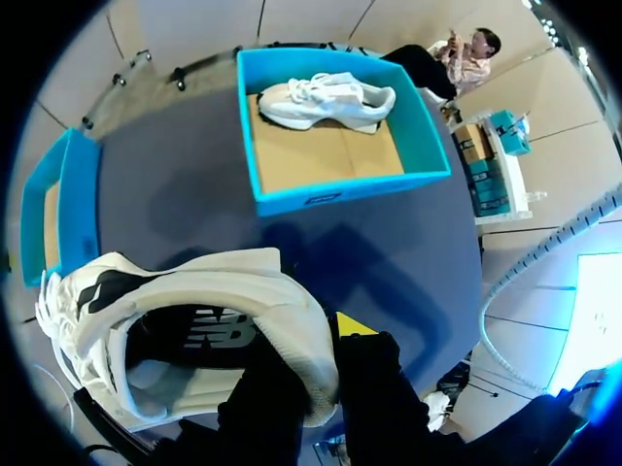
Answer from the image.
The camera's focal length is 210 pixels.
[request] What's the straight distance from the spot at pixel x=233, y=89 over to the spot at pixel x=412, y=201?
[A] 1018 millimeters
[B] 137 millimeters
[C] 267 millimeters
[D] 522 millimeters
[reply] [D] 522 millimeters
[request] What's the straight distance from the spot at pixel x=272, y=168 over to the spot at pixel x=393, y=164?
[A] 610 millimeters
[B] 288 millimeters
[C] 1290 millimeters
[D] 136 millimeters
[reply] [B] 288 millimeters
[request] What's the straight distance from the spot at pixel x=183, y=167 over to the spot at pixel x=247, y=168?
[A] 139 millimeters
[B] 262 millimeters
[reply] [A] 139 millimeters
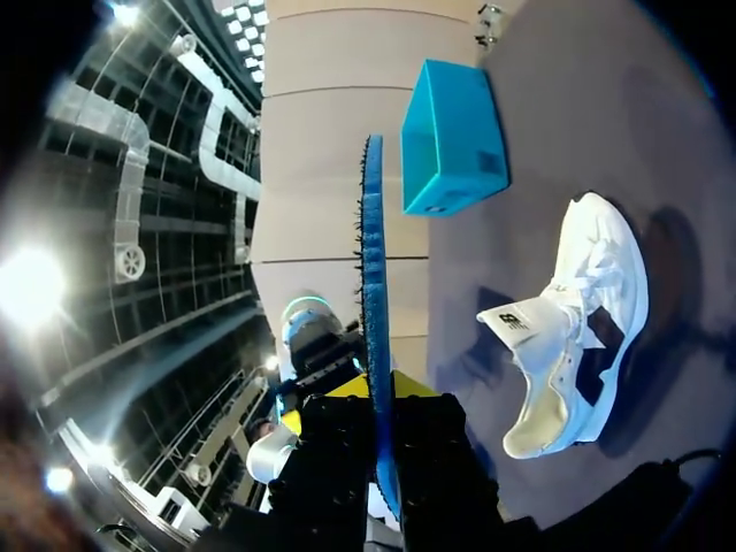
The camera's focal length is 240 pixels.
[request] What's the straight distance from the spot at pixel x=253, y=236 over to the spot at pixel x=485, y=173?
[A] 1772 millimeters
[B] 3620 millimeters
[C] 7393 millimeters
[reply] [A] 1772 millimeters
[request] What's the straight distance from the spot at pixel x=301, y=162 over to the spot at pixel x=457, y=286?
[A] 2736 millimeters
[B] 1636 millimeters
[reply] [B] 1636 millimeters
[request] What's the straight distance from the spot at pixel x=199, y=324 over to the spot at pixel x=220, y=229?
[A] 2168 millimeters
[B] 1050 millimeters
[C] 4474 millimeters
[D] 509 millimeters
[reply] [A] 2168 millimeters
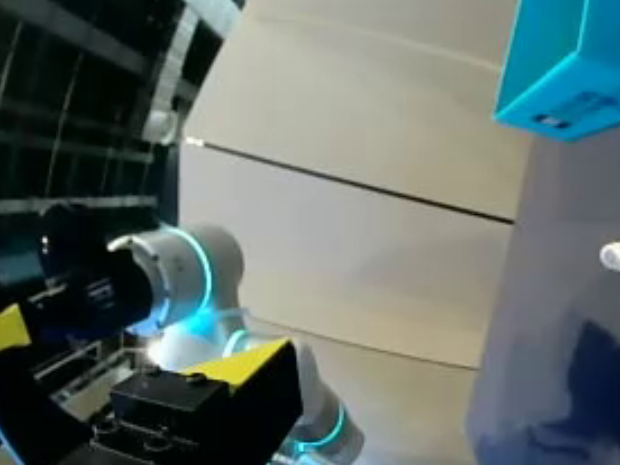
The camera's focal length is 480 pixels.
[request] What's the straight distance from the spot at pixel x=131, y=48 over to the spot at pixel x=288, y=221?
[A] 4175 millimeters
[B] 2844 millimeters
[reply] [A] 4175 millimeters
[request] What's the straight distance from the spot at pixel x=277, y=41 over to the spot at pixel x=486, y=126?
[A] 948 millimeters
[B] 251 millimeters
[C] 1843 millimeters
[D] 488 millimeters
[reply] [A] 948 millimeters
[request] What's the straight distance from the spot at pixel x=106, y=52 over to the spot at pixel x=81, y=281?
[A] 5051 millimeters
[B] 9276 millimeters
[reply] [A] 5051 millimeters
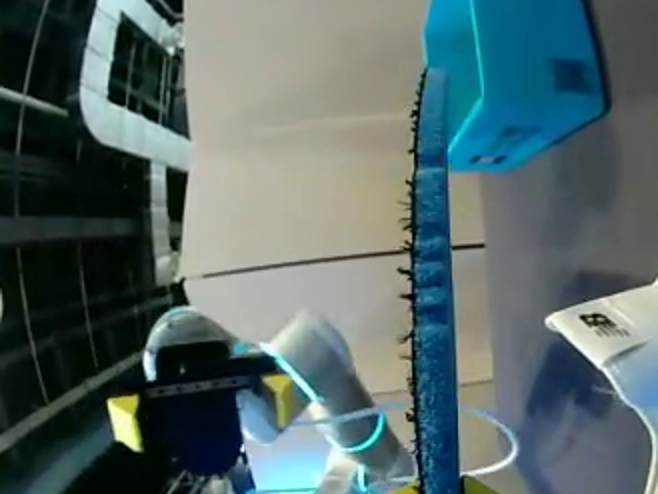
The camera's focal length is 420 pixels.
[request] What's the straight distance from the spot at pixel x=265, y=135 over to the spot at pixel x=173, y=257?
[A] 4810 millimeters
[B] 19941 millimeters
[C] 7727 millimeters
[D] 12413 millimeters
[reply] [A] 4810 millimeters
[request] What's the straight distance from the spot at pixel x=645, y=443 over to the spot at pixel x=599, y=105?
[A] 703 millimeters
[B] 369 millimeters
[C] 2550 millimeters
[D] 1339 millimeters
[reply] [B] 369 millimeters
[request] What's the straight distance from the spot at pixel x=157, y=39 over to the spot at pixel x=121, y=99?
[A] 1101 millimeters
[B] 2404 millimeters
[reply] [A] 1101 millimeters
